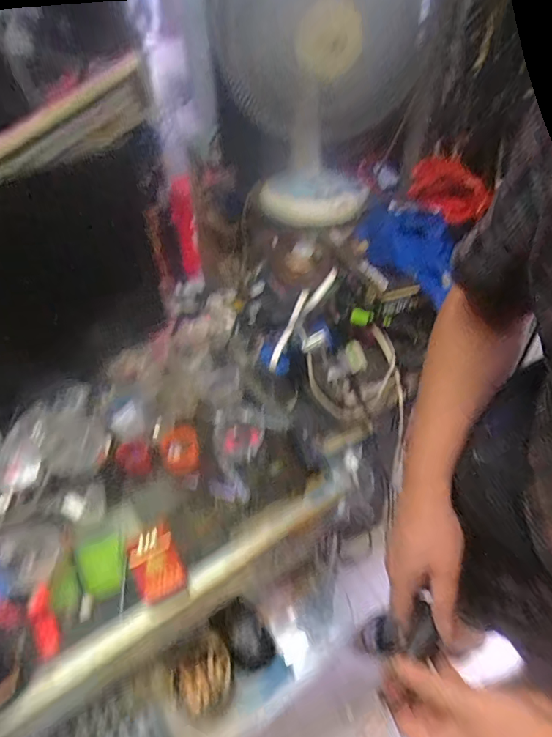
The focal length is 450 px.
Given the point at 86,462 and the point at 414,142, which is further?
the point at 414,142

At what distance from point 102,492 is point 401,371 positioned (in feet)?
2.020

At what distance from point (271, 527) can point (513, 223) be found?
1.598ft

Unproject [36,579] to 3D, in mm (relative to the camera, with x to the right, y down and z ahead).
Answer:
(-306, 270, 577)

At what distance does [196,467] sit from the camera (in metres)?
0.711

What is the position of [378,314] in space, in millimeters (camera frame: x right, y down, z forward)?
(196, -102, 857)

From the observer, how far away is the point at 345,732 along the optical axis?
3.683ft

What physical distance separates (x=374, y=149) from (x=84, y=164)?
80.6 cm

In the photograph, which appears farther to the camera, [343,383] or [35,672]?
[343,383]

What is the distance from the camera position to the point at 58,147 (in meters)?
0.592

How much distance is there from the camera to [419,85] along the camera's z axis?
3.386ft

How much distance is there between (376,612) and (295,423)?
29.63 inches

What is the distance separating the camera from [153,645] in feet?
1.829

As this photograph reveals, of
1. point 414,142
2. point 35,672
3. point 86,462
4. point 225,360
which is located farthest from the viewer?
point 414,142

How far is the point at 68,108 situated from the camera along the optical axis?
58.0cm

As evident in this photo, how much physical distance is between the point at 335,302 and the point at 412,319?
15.9cm

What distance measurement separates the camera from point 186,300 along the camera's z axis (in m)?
0.962

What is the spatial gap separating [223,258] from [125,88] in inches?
34.93

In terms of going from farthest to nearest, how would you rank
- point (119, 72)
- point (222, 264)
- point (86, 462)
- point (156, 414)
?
point (222, 264) > point (156, 414) > point (86, 462) > point (119, 72)

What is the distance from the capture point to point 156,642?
0.559 metres

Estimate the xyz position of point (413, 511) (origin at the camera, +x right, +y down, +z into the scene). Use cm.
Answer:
(14.3, 14.9, 46.8)

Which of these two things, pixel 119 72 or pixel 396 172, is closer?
pixel 119 72

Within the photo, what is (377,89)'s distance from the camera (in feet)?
3.673
